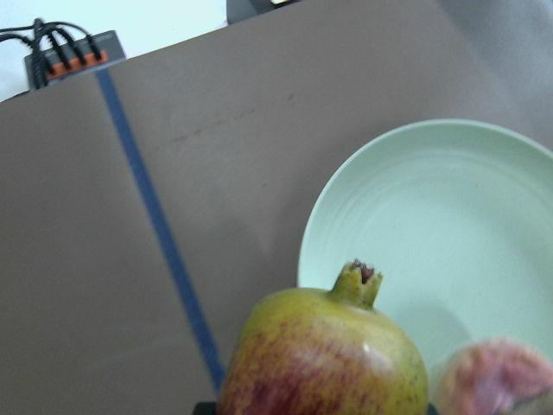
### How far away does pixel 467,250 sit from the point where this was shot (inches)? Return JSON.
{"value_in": 11.1}

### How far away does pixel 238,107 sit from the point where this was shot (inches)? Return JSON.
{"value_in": 12.0}

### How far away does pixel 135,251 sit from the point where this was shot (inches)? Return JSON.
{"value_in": 10.5}

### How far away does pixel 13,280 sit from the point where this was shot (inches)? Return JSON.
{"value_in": 10.0}

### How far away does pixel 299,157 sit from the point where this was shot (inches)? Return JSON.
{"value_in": 11.7}

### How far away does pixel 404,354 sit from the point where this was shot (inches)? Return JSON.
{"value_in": 4.2}

